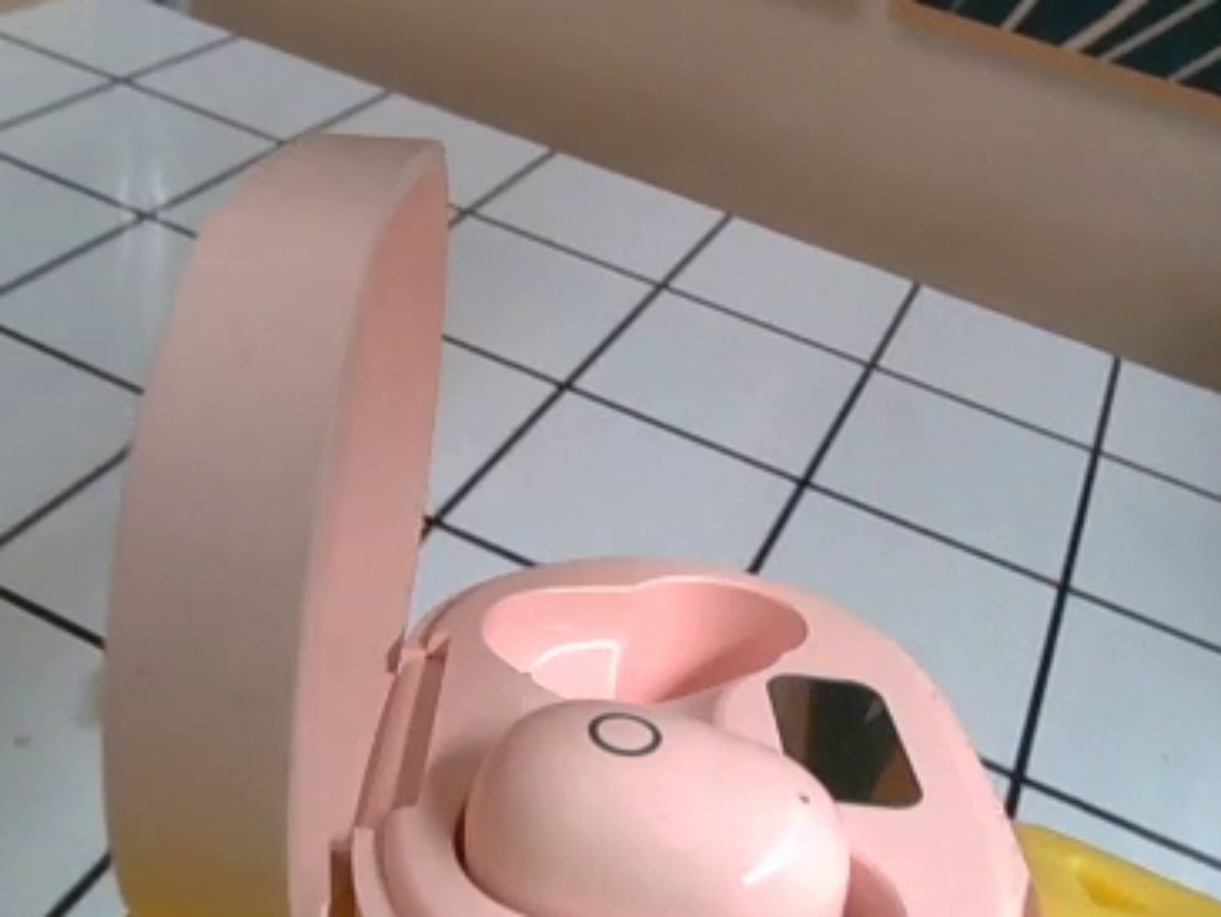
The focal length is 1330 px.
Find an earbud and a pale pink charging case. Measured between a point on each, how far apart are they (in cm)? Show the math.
Earbud: pixel (643, 824), depth ≈ 6.8 cm
Pale pink charging case: pixel (296, 747), depth ≈ 5.9 cm
Offset in the image plane ≈ 1.7 cm
Depth offset = 6.8 - 5.9 = 0.9 cm
Total distance = √(offset in the image plane² + depth offset²) = √(1.7² + 0.9²) = 1.9 cm
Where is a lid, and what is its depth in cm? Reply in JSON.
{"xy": [272, 507], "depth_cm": 5.5}
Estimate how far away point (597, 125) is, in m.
0.74
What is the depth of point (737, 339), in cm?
57.0
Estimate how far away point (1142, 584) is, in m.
0.48
